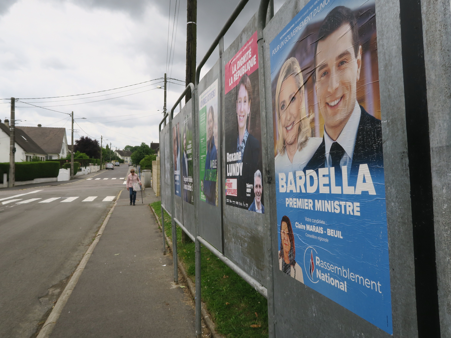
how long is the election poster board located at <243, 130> 4.0 ft
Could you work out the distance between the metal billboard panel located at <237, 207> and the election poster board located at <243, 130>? 2.0 ft
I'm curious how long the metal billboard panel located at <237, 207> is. 6.2 ft
